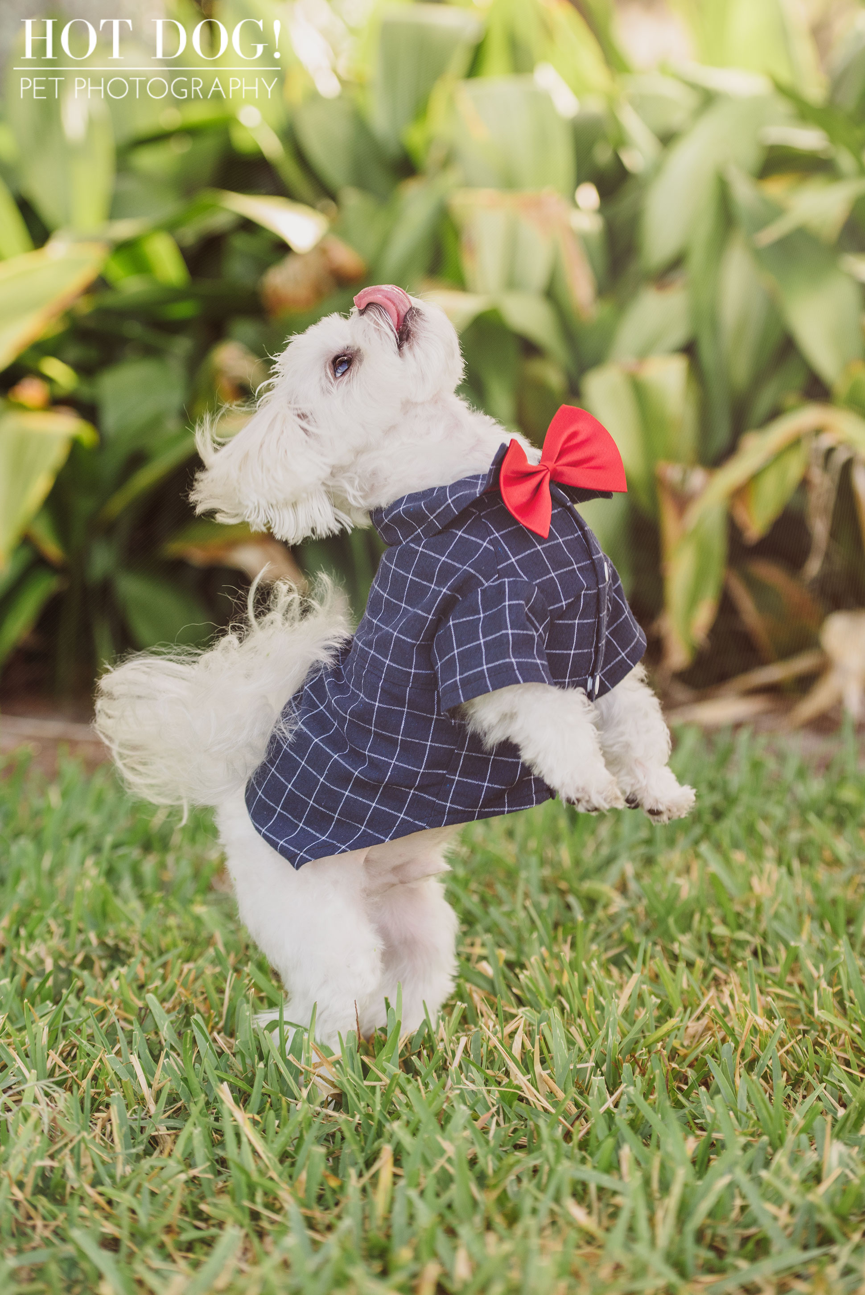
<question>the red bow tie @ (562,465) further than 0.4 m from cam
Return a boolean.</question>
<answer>True</answer>
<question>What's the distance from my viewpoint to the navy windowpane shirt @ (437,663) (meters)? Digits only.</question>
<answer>0.822</answer>
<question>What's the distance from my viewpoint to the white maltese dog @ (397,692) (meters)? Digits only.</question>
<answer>0.843</answer>
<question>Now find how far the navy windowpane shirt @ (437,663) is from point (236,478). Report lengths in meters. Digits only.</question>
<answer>0.151</answer>
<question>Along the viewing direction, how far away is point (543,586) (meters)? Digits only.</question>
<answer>0.817</answer>
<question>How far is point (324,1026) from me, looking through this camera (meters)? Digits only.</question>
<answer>0.896</answer>
